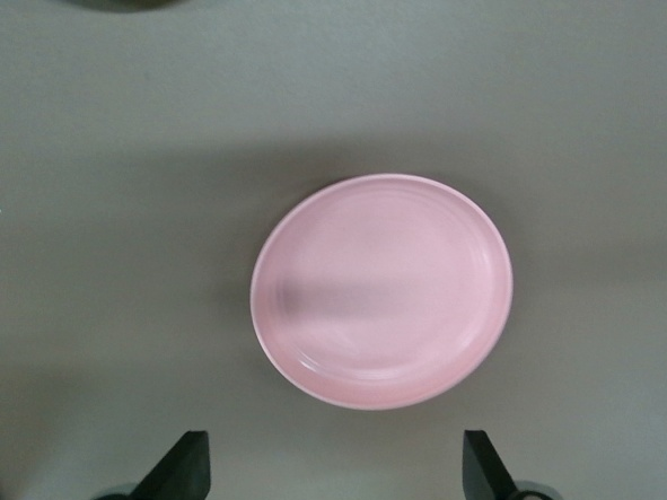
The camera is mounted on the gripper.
**In the photo, does the pale pink plate at (x=382, y=291) appear to the left of the hand?**
no

**In the hand cam, gripper up or down to aim squarely at the pale pink plate at (x=382, y=291)?**
up

**How far ahead of the fingertips, along the approach axis, is the pale pink plate at (x=382, y=291)?**
0.189 m

